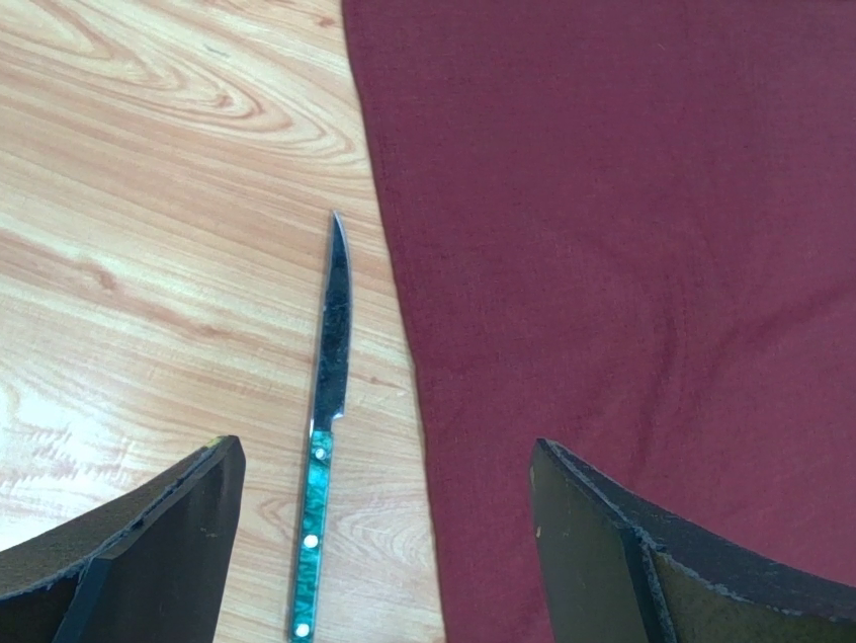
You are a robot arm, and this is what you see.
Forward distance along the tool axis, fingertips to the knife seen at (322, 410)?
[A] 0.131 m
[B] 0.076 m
A

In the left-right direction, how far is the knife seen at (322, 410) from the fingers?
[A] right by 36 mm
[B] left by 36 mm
B

